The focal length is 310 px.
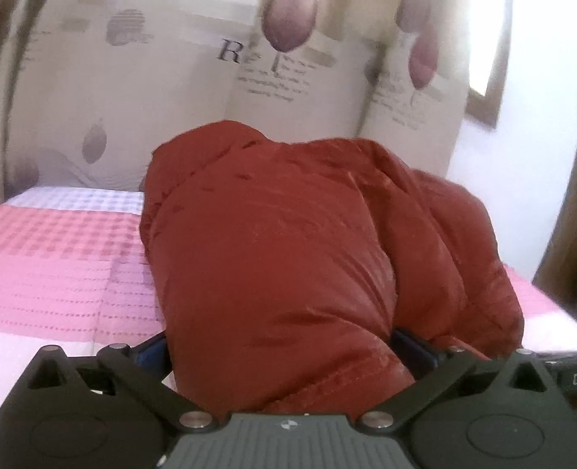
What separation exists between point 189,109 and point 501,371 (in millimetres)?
537

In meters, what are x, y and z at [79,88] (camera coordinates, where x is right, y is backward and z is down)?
(-0.367, -0.407, -0.265)

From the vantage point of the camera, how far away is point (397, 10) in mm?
447

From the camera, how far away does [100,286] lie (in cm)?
26.0

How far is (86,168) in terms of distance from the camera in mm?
485

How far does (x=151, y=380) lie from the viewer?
7.0 centimetres

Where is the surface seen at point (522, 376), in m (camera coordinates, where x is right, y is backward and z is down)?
(0.070, -0.065, 0.041)

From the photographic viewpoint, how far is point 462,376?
0.071 m

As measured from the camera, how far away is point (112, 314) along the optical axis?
0.768 feet

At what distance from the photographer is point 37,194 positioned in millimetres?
404

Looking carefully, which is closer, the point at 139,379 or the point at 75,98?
the point at 139,379

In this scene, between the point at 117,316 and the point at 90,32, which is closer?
the point at 117,316

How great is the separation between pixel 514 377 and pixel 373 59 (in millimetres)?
569

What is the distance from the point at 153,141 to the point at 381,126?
0.429m

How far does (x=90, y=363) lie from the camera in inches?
2.97

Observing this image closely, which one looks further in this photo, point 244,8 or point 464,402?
point 244,8

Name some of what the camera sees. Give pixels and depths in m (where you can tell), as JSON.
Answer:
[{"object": "bulky red padded jacket", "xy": [292, 248]}, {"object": "pink bed", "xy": [42, 269], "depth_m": 0.250}]

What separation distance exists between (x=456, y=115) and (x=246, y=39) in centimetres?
48.1
